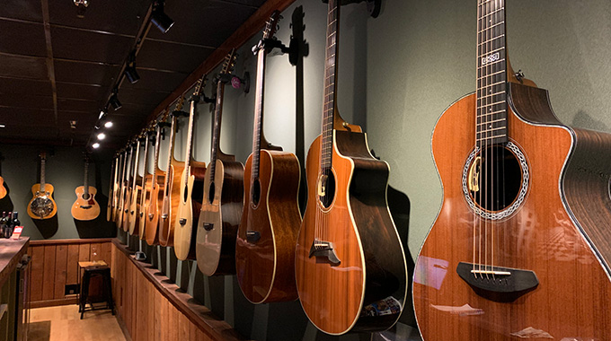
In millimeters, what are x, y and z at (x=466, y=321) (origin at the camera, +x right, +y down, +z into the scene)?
(307, 288, 877)

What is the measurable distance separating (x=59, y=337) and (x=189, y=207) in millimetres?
4107

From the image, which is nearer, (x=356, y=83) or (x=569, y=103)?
(x=569, y=103)

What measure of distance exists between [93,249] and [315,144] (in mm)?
7226

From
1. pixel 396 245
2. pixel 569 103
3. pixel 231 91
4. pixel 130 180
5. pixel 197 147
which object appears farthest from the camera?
pixel 130 180

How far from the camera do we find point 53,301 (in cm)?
741

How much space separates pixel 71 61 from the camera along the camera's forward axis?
3.44 meters

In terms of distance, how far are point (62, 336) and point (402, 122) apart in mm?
5763

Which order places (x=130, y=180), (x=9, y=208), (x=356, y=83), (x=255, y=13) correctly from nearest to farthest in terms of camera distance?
(x=356, y=83)
(x=255, y=13)
(x=130, y=180)
(x=9, y=208)

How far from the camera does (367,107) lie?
162 cm

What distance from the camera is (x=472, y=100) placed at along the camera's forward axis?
3.09 ft

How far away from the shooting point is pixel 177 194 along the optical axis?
10.7ft

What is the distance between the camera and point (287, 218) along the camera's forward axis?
183 centimetres

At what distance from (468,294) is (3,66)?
395 centimetres

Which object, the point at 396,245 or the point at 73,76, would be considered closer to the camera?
the point at 396,245

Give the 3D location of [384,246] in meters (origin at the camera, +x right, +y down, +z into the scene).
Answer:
(0.22, 0.21, 1.27)

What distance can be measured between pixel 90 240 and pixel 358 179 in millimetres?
7462

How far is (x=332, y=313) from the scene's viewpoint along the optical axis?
1.33 metres

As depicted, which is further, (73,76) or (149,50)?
(73,76)

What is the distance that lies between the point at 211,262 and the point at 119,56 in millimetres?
1843

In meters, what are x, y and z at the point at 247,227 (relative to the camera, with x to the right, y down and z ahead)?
(-0.25, 0.24, 1.97)

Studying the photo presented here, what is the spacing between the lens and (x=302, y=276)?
60.3 inches

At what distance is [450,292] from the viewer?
3.02 ft
